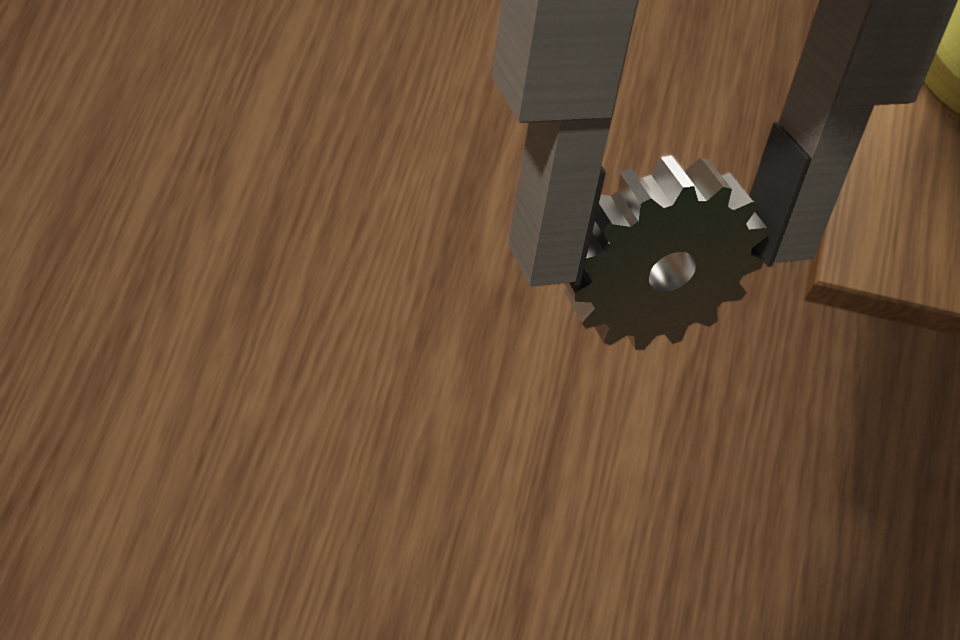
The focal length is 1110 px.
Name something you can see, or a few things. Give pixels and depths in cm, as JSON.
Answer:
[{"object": "gear", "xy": [656, 230], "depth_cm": 28.9}]

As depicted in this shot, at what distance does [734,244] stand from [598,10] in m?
0.09

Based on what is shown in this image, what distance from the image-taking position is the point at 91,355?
1.61 meters

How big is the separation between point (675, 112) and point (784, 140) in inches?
60.08

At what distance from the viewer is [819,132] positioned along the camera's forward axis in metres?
0.28

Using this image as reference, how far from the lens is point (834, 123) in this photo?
0.28 metres

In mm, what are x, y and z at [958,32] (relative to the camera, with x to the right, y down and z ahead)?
(316, -190, 731)

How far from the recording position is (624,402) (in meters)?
1.59

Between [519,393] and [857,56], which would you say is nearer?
[857,56]

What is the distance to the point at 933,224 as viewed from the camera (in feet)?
2.35

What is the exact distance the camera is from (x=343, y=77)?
179.9 cm

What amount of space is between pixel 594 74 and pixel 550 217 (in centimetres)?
4.0

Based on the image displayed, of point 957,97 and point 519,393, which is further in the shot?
point 519,393

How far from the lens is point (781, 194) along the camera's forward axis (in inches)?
11.70

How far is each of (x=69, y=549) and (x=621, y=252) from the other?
1.39 metres

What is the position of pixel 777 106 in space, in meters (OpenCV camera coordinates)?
(0.478, -0.343, 1.779)

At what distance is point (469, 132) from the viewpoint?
176.0 cm

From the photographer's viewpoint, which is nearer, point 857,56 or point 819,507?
point 857,56
